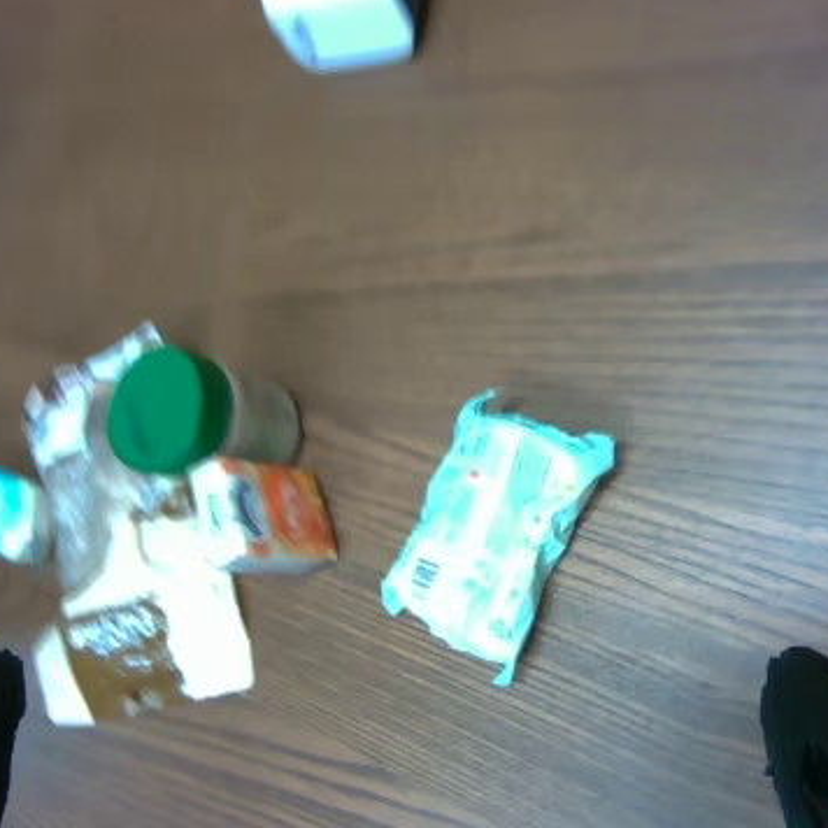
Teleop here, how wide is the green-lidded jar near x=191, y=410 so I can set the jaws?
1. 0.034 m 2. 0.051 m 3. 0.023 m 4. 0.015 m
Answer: 2
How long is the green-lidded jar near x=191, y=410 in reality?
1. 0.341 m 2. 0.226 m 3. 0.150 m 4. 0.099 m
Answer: 4
